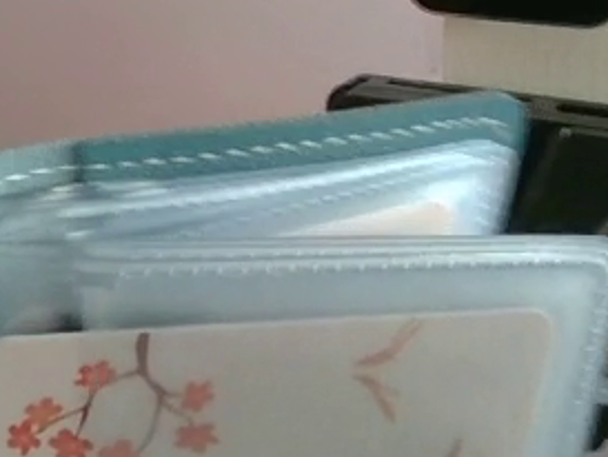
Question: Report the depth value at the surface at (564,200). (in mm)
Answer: 159 millimetres.

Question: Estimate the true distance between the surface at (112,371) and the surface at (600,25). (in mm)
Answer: I get 132 millimetres.

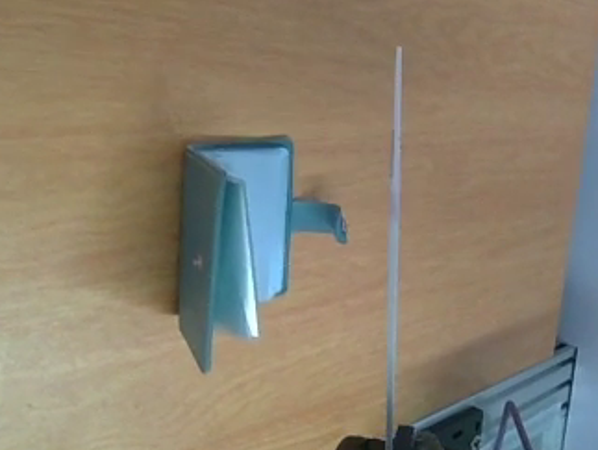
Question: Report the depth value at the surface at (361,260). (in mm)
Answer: 546 millimetres.

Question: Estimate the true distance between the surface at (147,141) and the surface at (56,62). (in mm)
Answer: I get 64 millimetres.

